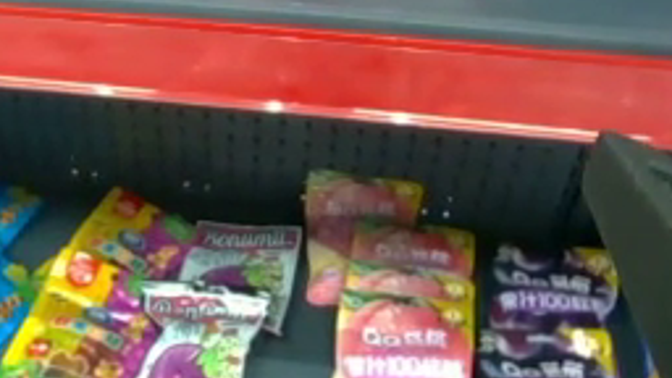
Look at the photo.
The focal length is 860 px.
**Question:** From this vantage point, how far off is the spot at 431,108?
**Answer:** 40.4 cm.

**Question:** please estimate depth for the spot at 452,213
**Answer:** 86.4 cm.

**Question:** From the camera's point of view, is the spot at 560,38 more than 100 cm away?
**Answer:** No.

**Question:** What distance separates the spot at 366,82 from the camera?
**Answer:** 40.1 cm.

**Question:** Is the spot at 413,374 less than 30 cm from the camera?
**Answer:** No.

